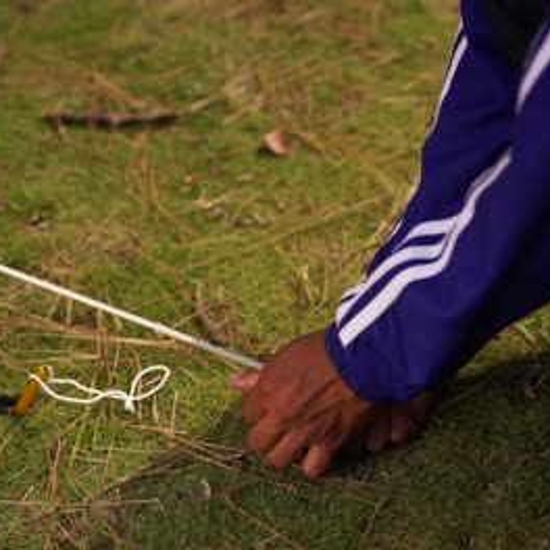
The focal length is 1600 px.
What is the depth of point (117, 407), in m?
1.52
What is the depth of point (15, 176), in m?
1.82
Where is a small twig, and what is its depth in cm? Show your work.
Position in the image: (111, 119)
Edge pixels: (44, 119), (178, 119)
Span in pixels = 178 − 44 = 134 px
Physical span ≈ 15.9 cm
Depth = focal length × physical span ÷ span in pixels = 1600 × 15.9 ÷ 134 = 189.9 cm
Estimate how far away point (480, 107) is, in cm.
134.8
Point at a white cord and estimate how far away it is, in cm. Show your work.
Position in the image: (107, 392)
Edge pixels: (40, 388), (163, 386)
Span in pixels = √((163 − 40)² + (388 − 386)²) = 123 px
Physical span ≈ 11.5 cm
Depth = focal length × physical span ÷ span in pixels = 1600 × 11.5 ÷ 123 = 149.6 cm
